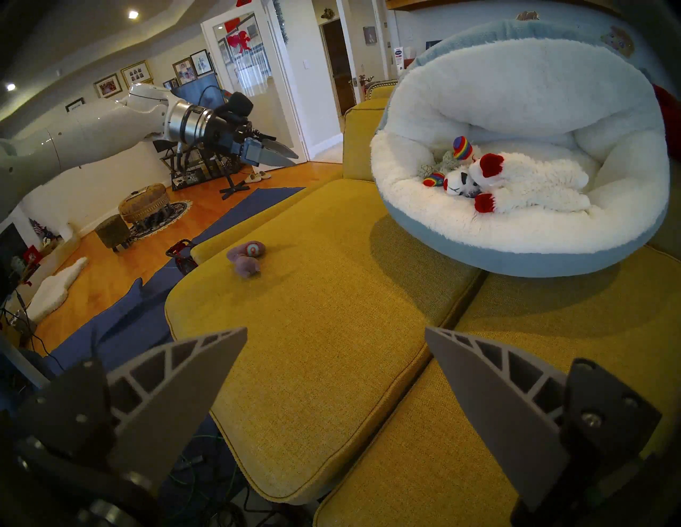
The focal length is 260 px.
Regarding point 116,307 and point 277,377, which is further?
point 116,307

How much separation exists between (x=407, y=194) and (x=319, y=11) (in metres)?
5.419

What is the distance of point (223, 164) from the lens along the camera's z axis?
355.5 centimetres

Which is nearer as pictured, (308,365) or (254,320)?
(308,365)

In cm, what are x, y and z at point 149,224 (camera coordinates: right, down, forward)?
(-233.0, -44.1, 299.7)

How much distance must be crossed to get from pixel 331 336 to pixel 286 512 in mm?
628

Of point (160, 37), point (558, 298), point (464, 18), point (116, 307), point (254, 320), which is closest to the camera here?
point (558, 298)

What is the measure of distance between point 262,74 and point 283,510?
3876 millimetres

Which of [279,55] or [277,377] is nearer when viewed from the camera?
[277,377]

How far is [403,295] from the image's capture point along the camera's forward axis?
42.4 centimetres

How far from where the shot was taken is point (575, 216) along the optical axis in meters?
0.277

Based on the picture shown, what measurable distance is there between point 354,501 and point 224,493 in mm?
822

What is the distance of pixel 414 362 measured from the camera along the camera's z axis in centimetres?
36.3

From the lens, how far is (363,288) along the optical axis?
447 mm

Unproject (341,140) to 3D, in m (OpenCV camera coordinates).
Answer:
(0.074, -1.874, 3.962)

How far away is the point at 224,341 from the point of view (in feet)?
0.288

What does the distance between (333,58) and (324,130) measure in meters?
1.565

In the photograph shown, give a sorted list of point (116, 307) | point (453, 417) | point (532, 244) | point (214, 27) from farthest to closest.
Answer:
point (214, 27)
point (116, 307)
point (532, 244)
point (453, 417)

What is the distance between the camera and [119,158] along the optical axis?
3644 mm

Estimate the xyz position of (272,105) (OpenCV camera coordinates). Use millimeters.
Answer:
(-832, -2012, 3187)

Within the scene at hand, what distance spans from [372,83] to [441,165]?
1.491 metres

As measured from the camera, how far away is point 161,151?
3.947 m

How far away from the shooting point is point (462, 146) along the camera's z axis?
0.361m
